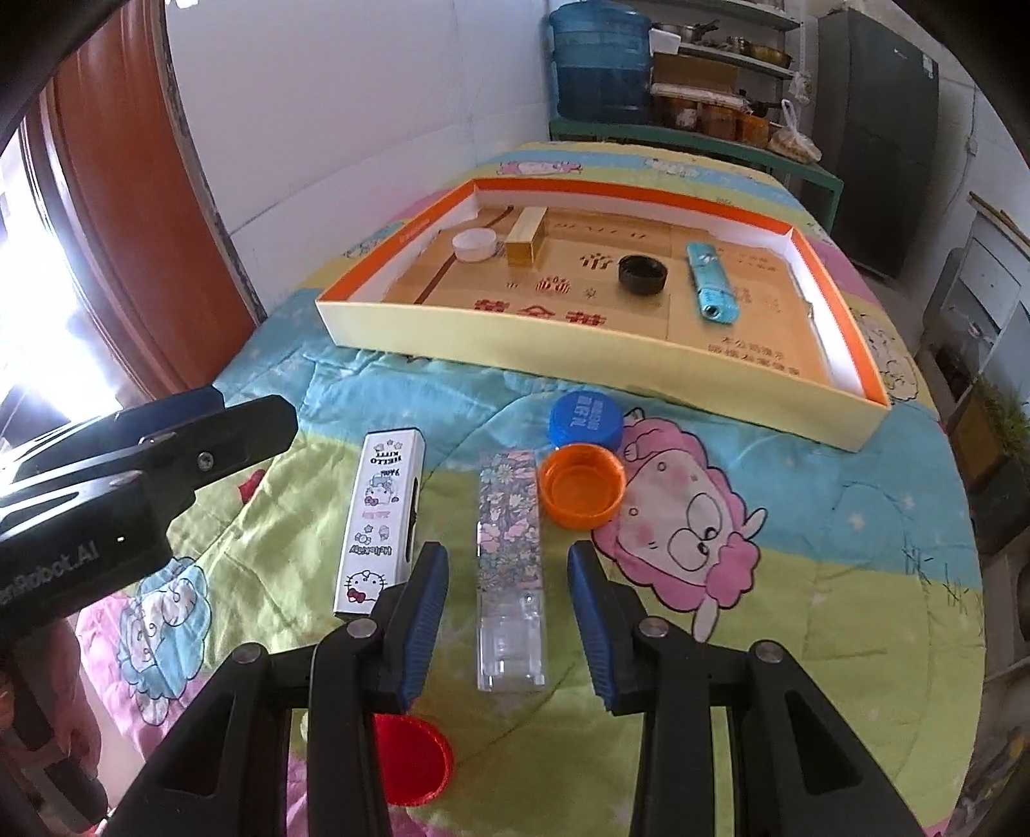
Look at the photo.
Operator: If the red cap seen at (412, 759) had to go to where the white Hello Kitty box seen at (380, 515) is, what would the move be in the camera's left/right, up/down and forward/back directions?
a: 1.7 centimeters to the left; 7.1 centimeters down; 4.7 centimeters forward
b: 1.7 centimeters to the left; 7.1 centimeters up; 4.7 centimeters forward
Robot: b
Operator: Should the shallow cardboard tray seen at (579, 335) go down or up in the frame in order to reach the orange cap seen at (582, 485)?
a: up
b: down
Robot: b
Operator: If you use the blue cap seen at (586, 419) as a reference, is the white Hello Kitty box seen at (380, 515) on the left or the right in the photo?
a: right
b: left
Robot: b
Operator: Is the black cap seen at (642, 274) farther from or closer to the camera than the white Hello Kitty box seen at (380, 515)? State which.
a: farther
b: closer
Robot: a
Operator: Would a person carrying the red cap seen at (412, 759) over to the shallow cardboard tray seen at (579, 335) have to move it toward the right or the left side of the photo?
a: left
b: right
Robot: b
Operator: In terms of distance from the camera, is the red cap seen at (412, 759) closer or farther than the white cap seen at (476, 244)?
a: farther
b: closer
Robot: b
Operator: How should the black cap seen at (642, 274) be displaced, using the camera's left/right, up/down and forward/back directions, so that it sits where the orange cap seen at (582, 485) is?
a: 5.5 centimeters to the right; 12.2 centimeters up; 7.6 centimeters back
b: 5.5 centimeters to the left; 12.2 centimeters down; 7.6 centimeters back
c: 5.5 centimeters to the left; 12.2 centimeters up; 7.6 centimeters back
d: 5.5 centimeters to the right; 12.2 centimeters down; 7.6 centimeters back
Robot: b
Operator: Starting at the gold box seen at (525, 237) in the picture, would you move down or up to reach the blue cap seen at (586, 419)?
a: down
b: up
Robot: a
